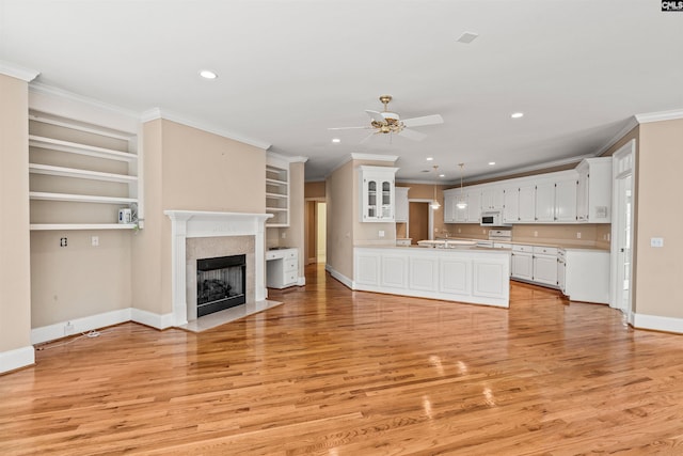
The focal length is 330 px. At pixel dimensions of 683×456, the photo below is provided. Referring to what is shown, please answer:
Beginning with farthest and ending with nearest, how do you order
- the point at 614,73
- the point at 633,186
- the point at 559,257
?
the point at 559,257, the point at 633,186, the point at 614,73

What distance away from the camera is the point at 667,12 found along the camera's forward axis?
2.17 metres

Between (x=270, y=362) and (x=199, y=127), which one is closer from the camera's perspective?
(x=270, y=362)

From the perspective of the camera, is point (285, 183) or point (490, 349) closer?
point (490, 349)

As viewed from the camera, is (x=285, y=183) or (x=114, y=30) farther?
(x=285, y=183)

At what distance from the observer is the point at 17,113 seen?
3.07 meters

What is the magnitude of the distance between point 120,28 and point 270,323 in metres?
3.52

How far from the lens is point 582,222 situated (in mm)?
6426

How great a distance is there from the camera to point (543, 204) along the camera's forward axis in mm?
7207

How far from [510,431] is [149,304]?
4245 mm

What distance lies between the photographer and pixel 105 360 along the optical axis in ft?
10.8

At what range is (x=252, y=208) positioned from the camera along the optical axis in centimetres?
557

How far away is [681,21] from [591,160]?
3931 mm

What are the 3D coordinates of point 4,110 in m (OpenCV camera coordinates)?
(-3.06, -1.07, 2.99)

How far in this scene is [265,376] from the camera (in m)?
2.94

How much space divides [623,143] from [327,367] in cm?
540

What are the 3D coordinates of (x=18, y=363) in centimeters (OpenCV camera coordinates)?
(-301, 126, 307)

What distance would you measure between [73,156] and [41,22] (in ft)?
6.33

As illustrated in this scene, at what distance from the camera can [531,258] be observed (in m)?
7.14

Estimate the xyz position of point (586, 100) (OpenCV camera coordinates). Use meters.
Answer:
(2.80, -1.45, 3.76)

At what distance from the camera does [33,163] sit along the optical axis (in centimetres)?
358

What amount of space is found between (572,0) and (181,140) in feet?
14.1

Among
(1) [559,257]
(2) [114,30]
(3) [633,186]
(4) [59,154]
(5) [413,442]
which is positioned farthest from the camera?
(1) [559,257]
